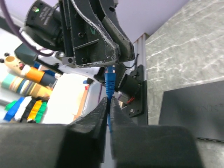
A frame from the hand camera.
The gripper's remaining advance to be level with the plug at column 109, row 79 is 1.1 cm.
